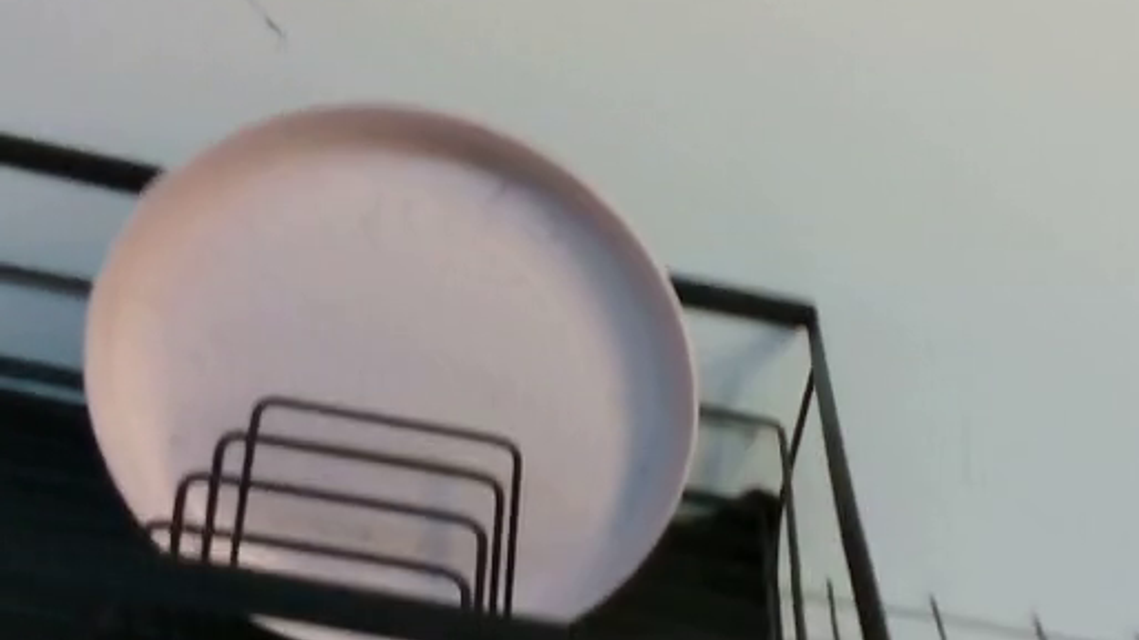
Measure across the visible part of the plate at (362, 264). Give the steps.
Actual size ≈ 18.0 cm
Edge pixels: (92, 297), (695, 401)
Apparent size = √((695 - 92)² + (401 - 297)²) = 612 px
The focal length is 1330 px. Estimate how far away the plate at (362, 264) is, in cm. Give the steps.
Depth = focal length · actual size / apparent size = 1330 · 18.0 / 612 = 39.1 cm
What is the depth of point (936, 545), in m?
0.515
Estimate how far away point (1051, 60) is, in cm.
44.1
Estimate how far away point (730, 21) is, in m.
0.438
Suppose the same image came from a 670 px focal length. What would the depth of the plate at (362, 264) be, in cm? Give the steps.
Depth = focal length · actual size / apparent size = 670 · 18.0 / 612 = 19.7 cm
